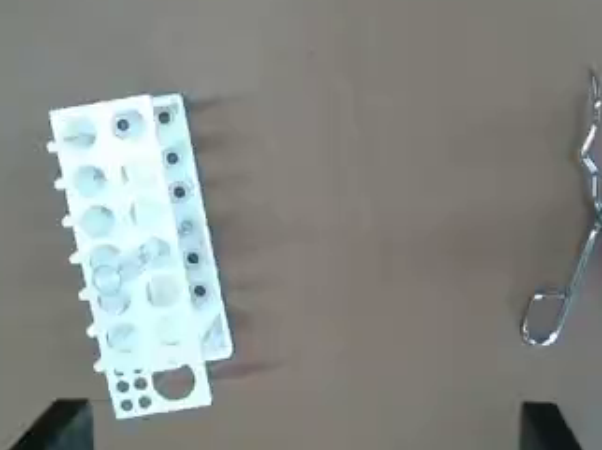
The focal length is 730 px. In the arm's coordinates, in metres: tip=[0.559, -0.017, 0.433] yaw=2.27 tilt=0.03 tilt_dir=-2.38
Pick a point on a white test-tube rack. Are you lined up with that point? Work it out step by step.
White test-tube rack: pixel (141, 254)
Spot straight below the gripper: (350, 185)
Error right in the picture ≈ -0.142 m
Error up in the picture ≈ -0.036 m
Picture right, in the arm's axes = (cos(yaw), sin(yaw)) = (cos(2.27), sin(2.27)) = (-0.644, 0.765)
Picture up, in the arm's axes = (-sin(yaw), cos(yaw)) = (-0.765, -0.644)
Move = error right × picture right + error up × picture up = -0.142 × (-0.644, 0.765) + (-0.036) × (-0.765, -0.644) = (0.119, -0.085) m
Goal = tip + move = (0.559, -0.017) + (0.119, -0.085) = (0.678, -0.102) m
Distance to move = √(0.119² + (-0.085)²) = 0.146 m
Lined up (within 0.02 m)? 0.146 ≥ 0.02, so no
